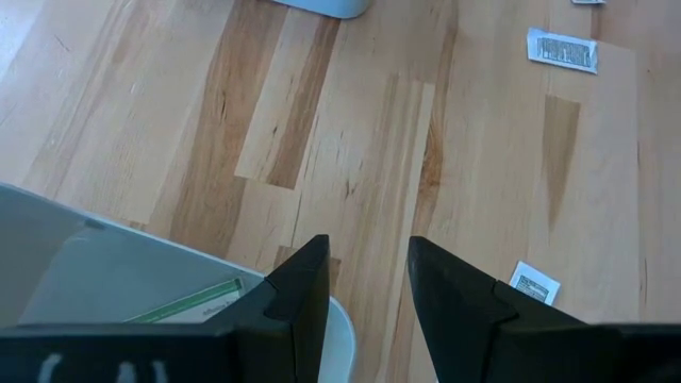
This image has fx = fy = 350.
Work out how the tool tip must move in its own frame to touch the green-white strip at pixel (187, 303). Reply in plain English.

11.0 cm left, 8.4 cm down and 8.5 cm forward, gripper frame.

